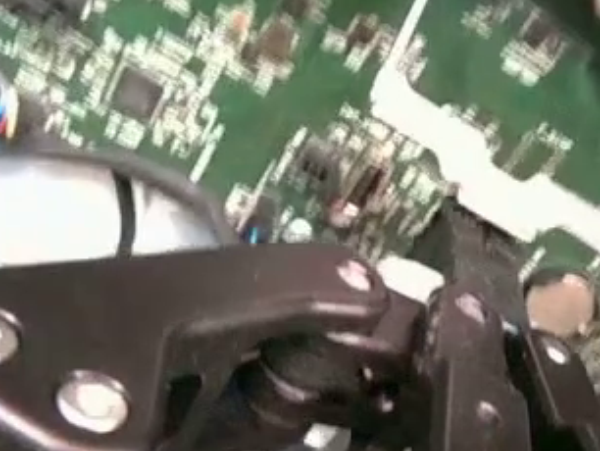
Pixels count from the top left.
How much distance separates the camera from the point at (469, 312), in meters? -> 0.119 m
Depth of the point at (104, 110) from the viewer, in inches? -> 8.0 in
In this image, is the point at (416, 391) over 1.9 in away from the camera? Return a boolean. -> true
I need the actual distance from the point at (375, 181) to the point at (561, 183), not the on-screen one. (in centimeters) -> 4.9 cm
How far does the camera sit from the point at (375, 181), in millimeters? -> 190 mm
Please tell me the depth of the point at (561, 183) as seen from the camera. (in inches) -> 7.7 in
